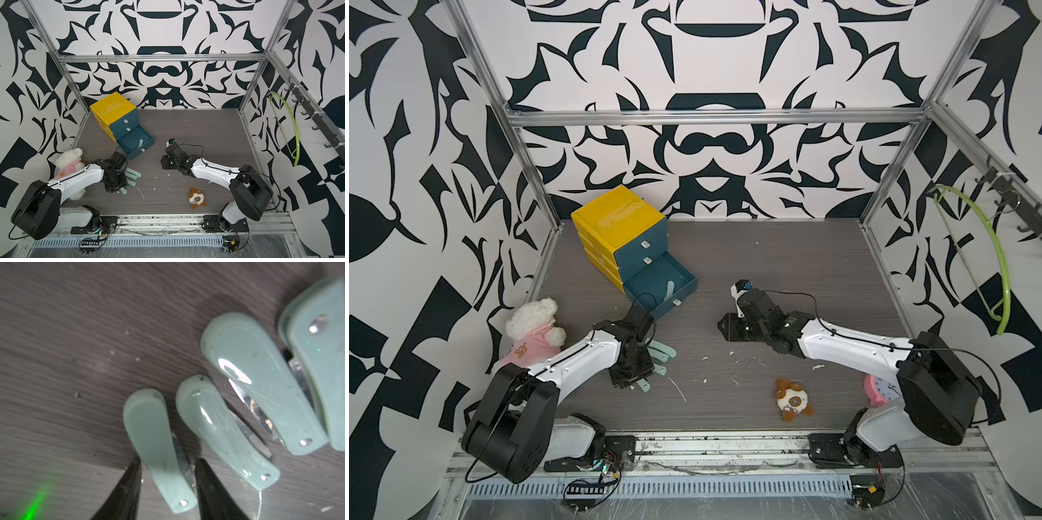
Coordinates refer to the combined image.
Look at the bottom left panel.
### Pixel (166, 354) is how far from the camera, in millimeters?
63 mm

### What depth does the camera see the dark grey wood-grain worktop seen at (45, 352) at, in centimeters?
5.6 cm

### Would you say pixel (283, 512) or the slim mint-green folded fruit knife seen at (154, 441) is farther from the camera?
pixel (283, 512)

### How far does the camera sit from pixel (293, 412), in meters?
0.075 m

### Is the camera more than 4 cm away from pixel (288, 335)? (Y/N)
Y

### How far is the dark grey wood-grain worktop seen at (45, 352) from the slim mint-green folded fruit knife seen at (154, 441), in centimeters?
6.0 cm

